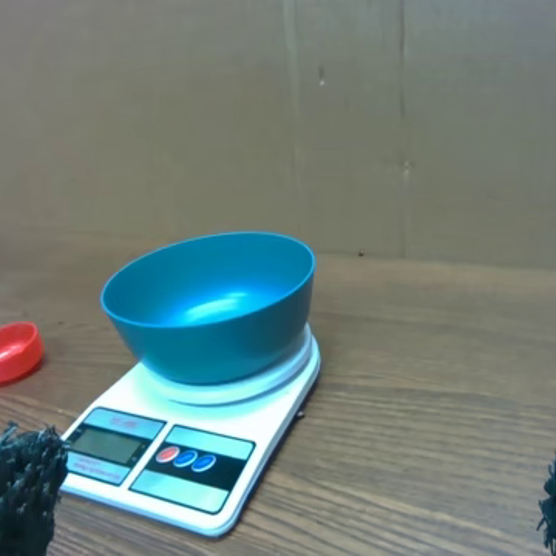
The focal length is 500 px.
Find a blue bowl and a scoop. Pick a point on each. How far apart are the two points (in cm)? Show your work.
Blue bowl: pixel (204, 301), depth ~ 47.0 cm
Scoop: pixel (2, 357), depth ~ 45.7 cm
Gap in the image plane ~ 19.1 cm
Depth gap = 47.0 - 45.7 = 1.3 cm
Total distance = sqrt(gap in the image plane**2 + depth gap**2) = sqrt(19.1**2 + 1.3**2) = 19.1 cm
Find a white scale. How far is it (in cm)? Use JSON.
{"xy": [170, 440], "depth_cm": 34.8}
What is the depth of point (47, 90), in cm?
77.9
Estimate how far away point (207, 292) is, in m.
0.472
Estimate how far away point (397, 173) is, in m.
0.611
